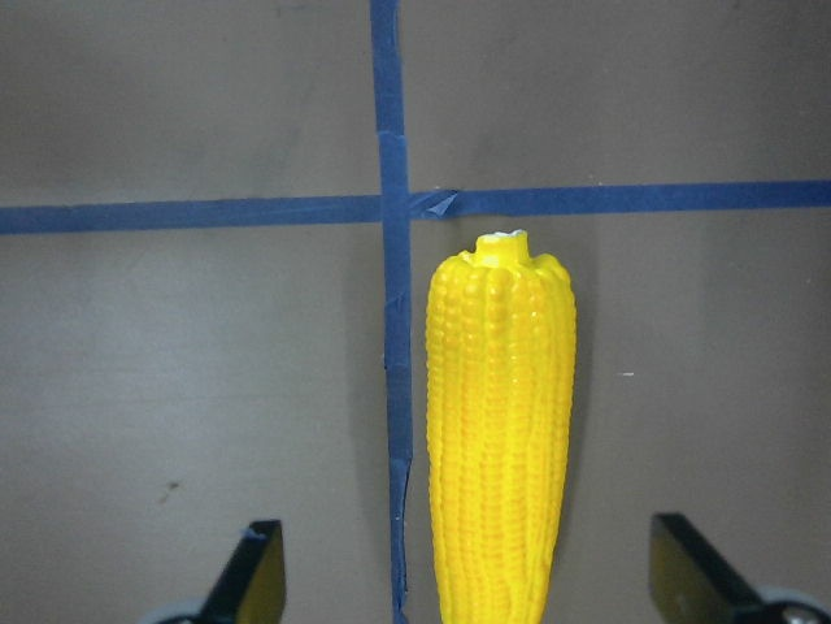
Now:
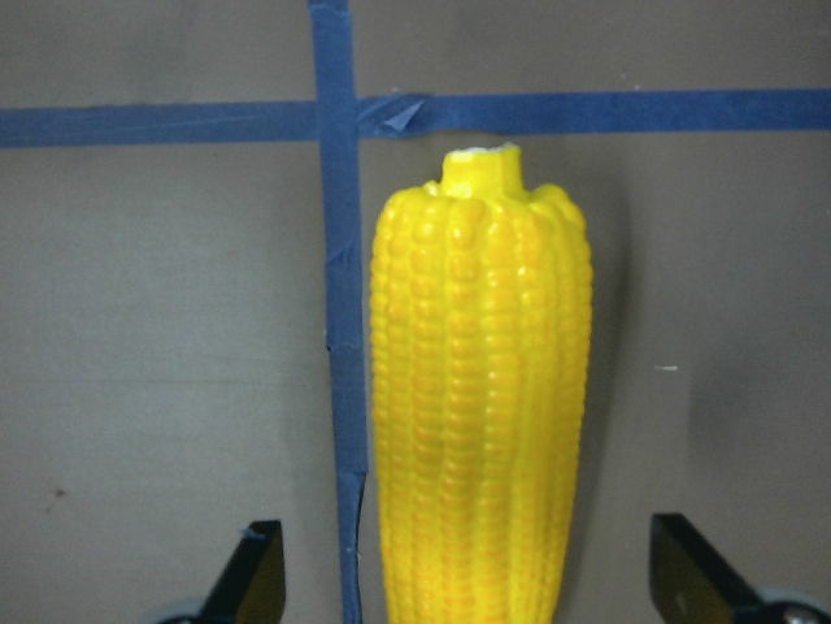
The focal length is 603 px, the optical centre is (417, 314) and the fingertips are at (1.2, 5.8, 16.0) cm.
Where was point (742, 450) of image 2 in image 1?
[681, 431]
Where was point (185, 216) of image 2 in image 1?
[283, 275]
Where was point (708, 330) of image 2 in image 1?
[654, 346]
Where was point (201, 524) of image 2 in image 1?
[283, 505]
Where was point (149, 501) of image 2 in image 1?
[244, 489]
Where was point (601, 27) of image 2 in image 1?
[577, 143]
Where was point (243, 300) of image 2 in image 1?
[323, 335]
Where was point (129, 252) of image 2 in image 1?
[241, 302]
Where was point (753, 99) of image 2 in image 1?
[678, 190]
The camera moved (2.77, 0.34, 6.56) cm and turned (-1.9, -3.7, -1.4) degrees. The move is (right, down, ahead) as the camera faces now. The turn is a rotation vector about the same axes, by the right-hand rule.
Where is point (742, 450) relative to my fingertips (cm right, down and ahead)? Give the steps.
Match in image 1: (681, 431)
Lens distortion: small
With the camera's turn undone = (681, 431) rotated by (1.9, 3.7, 1.4) degrees = (724, 421)
Parallax in y = 421 - 450 = -29 px
Pixels from centre = 421 - 314 = 107 px
Depth = (focal length * move down - pixels from centre * move ahead) / parallax = (603 * 0.34 - 107 * 6.56) / (-29) = (205.02 - 701.92) / (-29) = -496.9 / (-29) = 17.1 cm
Right of the camera = (x - centre x) * depth / focal length = (742 - 417) * 17.1 / 603 = 9.2 cm
Down from the camera = (y - centre y) * depth / focal length = (450 - 314) * 17.1 / 603 = 3.9 cm
From the fingertips = (right, down, depth) - fingertips = (9.2, 3.9, 17.1) - (1.2, 5.8, 16.0) = (8.0, -1.9, 1.1) cm
Between the fingers? no
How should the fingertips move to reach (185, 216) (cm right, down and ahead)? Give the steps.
Match in image 1: (283, 275)
Lens distortion: small
With the camera's turn undone = (283, 275) rotated by (1.9, 3.7, 1.4) degrees = (324, 253)
Parallax in x = 324 - 185 = 139 px
Pixels from centre = 324 - 417 = -93 px
Depth = (focal length * move right - pixels from centre * move ahead) / parallax = (603 * 2.77 - (-93) * 6.56) / 139 = (1670.31 - (-610.08)) / 139 = 2280.39 / 139 = 16.4 cm
Right of the camera = (x - centre x) * depth / focal length = (185 - 417) * 16.4 / 603 = -6.3 cm
Down from the camera = (y - centre y) * depth / focal length = (216 - 314) * 16.4 / 603 = -2.7 cm
From the fingertips = (right, down, depth) - fingertips = (-6.3, -2.7, 16.4) - (1.2, 5.8, 16.0) = (-7.5, -8.5, 0.4) cm
Between the fingers? no
